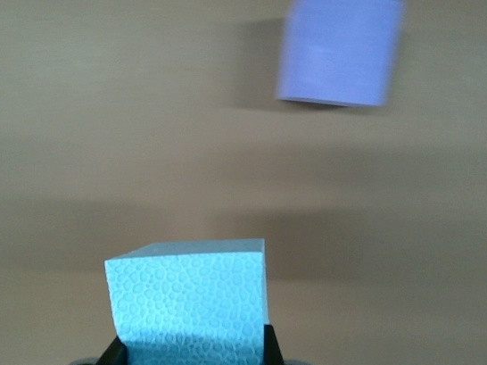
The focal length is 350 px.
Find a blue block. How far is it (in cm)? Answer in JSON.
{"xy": [188, 301], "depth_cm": 12.4}
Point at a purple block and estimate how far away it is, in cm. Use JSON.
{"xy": [341, 42], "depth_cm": 22.0}
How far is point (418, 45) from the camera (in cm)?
26.4
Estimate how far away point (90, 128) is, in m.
0.29
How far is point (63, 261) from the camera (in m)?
0.33
